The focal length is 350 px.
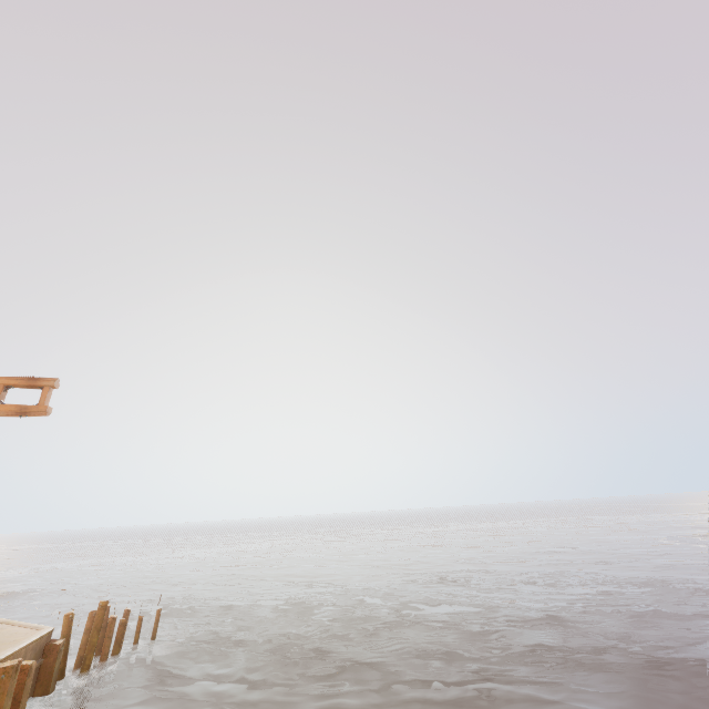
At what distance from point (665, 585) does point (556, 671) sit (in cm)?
1656

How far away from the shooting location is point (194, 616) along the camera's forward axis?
2155cm

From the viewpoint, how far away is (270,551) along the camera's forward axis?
5872 centimetres

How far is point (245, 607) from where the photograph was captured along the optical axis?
75.2ft

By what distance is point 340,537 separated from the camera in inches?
3108

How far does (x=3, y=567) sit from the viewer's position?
58.2m

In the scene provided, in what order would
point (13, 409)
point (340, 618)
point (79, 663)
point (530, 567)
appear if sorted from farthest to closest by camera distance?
1. point (530, 567)
2. point (340, 618)
3. point (79, 663)
4. point (13, 409)

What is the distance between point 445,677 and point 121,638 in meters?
11.7

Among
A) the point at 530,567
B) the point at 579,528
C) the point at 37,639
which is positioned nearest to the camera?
the point at 37,639

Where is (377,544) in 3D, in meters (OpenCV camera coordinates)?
(3.78, 31.60, 58.97)

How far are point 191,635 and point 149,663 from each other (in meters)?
4.82

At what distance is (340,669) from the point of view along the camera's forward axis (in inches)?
515

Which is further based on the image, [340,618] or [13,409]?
[340,618]

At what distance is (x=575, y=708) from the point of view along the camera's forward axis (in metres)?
9.78

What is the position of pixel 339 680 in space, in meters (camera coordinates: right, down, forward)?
(-0.52, 11.25, 12.22)

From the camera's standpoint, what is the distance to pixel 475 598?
2166cm

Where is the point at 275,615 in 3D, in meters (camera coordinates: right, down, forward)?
(-4.63, 15.25, 20.72)

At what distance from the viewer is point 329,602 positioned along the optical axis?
2302cm

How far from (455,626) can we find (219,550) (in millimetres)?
62840

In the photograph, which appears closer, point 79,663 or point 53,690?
point 53,690

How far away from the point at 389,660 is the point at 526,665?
492cm

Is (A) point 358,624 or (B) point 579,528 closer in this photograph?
(A) point 358,624

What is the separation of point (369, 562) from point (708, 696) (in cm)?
3352
